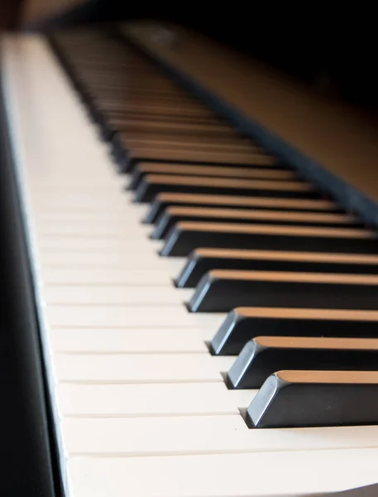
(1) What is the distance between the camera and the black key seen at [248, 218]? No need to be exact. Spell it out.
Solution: Four hundred thirty-six millimetres.
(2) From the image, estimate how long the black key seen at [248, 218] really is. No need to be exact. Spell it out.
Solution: Eighty millimetres.
